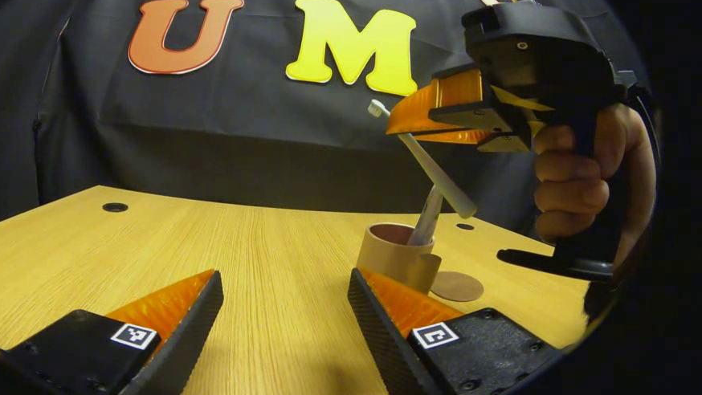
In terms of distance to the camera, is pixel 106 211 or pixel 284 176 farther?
pixel 284 176

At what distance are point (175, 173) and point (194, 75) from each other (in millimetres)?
260

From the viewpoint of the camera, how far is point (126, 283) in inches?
6.48

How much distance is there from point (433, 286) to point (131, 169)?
0.66m

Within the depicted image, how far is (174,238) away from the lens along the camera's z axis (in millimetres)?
295

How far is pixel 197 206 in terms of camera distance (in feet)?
1.50

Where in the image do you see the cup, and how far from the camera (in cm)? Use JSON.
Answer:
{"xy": [393, 254], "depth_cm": 21.6}

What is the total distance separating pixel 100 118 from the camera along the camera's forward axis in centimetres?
35.5

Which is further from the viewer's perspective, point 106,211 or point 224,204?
point 224,204

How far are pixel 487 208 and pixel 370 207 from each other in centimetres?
45.9

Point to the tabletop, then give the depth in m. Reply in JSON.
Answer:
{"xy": [260, 276], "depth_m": 0.267}

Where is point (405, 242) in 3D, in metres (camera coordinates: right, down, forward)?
(0.061, 0.056, 0.274)

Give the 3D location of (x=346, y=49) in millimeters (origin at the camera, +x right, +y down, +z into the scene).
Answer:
(10, -384, 505)

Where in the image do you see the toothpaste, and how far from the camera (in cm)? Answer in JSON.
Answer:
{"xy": [425, 221], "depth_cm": 22.8}

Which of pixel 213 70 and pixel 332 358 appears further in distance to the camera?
pixel 213 70

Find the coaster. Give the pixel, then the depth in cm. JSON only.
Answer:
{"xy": [456, 287], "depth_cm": 30.2}

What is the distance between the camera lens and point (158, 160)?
1.472 feet

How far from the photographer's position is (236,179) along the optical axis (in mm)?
521

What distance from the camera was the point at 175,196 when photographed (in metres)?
0.49

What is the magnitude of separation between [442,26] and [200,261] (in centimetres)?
86.1

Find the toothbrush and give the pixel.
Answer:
[434,168]

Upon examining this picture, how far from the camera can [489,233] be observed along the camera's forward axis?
0.58 meters
